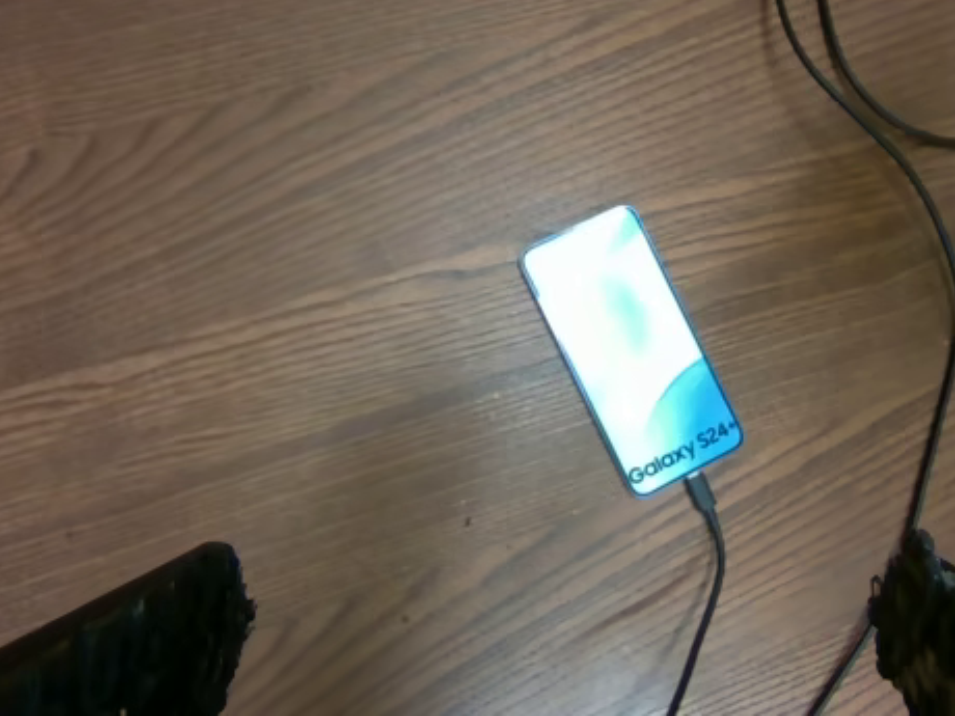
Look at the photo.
width of the phone in scene: 7.3 centimeters
the phone actual length: 15.7 centimeters
sensor-to-phone distance: 39.1 centimeters
